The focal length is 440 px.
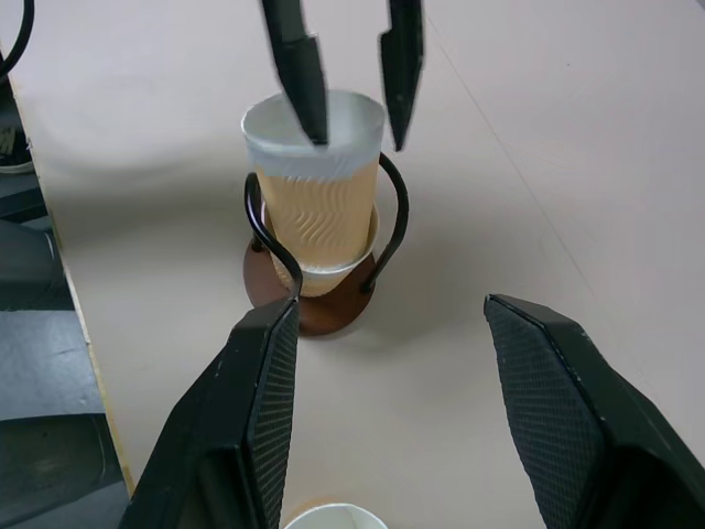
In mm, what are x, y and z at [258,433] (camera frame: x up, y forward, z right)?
(-24, 63, -13)

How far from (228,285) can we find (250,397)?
282mm

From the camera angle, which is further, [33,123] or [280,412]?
[33,123]

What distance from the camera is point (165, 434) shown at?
6.2 cm

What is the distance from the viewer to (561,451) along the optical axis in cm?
6.9

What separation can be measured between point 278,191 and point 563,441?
17.7cm

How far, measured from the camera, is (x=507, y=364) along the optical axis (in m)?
0.09

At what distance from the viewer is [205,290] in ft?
1.09

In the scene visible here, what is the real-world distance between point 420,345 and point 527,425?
262mm

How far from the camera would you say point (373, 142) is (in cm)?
20.5

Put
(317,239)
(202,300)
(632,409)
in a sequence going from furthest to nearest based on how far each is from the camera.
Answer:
(202,300)
(317,239)
(632,409)

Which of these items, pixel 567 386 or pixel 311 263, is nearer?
pixel 567 386

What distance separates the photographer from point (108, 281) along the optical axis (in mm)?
321

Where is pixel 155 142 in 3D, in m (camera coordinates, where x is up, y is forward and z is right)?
(0.102, 0.361, -0.159)

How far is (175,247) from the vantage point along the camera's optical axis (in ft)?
1.11

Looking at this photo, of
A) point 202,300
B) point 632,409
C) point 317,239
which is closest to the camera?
point 632,409

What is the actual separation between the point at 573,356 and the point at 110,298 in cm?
32.4

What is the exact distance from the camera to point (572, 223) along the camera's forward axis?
0.41 meters

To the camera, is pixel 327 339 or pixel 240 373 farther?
pixel 327 339

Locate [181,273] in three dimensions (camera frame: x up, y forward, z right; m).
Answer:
(-0.007, 0.333, -0.127)

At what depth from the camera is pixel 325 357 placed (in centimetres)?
33.1

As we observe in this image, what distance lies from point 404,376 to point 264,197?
0.18m
